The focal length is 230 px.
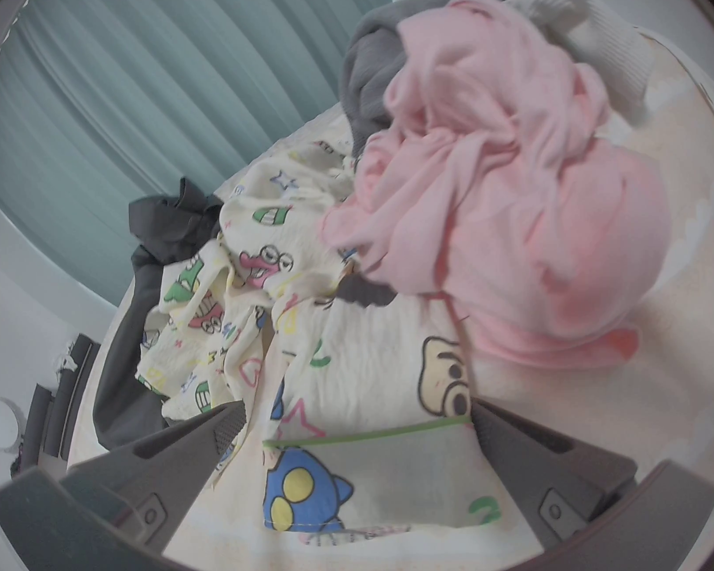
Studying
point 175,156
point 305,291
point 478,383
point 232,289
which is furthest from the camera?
point 175,156

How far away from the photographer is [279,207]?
164 mm

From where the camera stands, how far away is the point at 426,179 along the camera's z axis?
0.091 metres

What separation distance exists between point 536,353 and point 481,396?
0.030m

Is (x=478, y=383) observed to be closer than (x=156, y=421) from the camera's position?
Yes

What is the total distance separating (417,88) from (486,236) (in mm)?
75

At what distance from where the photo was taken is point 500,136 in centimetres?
6.8

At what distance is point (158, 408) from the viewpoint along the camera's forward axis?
15.3cm

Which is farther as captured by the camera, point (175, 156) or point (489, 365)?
point (175, 156)

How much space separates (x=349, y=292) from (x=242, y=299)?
0.287ft

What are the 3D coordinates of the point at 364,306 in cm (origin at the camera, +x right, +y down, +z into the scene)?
(0.4, 1.0, 11.2)

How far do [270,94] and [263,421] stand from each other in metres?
1.351

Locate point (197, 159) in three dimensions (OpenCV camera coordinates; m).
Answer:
(-0.907, -0.729, 1.024)

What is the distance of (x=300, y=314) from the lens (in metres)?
0.118

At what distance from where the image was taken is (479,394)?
0.285 feet

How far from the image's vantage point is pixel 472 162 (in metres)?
0.077

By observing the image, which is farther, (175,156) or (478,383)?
(175,156)

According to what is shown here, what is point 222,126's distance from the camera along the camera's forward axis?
0.939 meters

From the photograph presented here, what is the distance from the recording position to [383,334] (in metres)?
0.102

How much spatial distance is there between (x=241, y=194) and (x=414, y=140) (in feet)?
0.505

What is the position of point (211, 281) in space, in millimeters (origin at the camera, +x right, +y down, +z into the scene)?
(-106, -3, 146)

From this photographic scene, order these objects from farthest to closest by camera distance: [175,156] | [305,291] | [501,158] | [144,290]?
[175,156]
[144,290]
[305,291]
[501,158]

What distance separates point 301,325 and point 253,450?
0.092 metres
